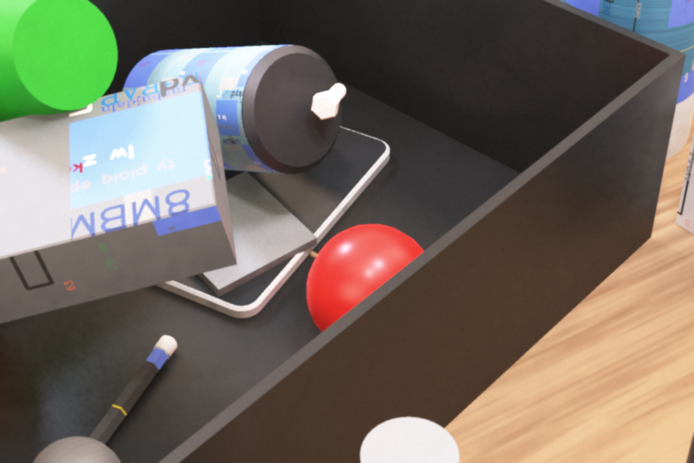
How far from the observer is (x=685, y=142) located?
793 millimetres

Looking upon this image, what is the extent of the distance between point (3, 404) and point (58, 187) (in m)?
0.132

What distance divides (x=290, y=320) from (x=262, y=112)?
0.351ft

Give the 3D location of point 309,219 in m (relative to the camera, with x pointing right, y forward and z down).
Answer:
(-0.021, 0.729, -0.007)

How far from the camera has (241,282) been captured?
690 millimetres

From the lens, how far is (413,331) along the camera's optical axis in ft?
1.841

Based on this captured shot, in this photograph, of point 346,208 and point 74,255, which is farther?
point 346,208

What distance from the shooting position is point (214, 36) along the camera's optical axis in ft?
2.750

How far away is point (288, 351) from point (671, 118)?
22.7cm

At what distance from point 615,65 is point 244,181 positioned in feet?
0.688

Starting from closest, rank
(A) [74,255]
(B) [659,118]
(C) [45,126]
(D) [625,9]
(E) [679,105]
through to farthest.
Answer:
(A) [74,255], (C) [45,126], (B) [659,118], (D) [625,9], (E) [679,105]

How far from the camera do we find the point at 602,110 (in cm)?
61.9

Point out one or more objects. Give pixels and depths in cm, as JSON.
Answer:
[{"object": "bolt", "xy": [328, 101], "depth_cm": 67.1}]

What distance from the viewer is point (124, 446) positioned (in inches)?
24.48

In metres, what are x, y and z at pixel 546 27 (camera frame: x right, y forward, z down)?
(0.105, 0.699, -0.107)

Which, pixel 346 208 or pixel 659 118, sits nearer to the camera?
pixel 659 118

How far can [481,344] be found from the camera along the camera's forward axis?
621mm

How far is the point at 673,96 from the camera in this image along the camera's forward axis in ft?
2.182
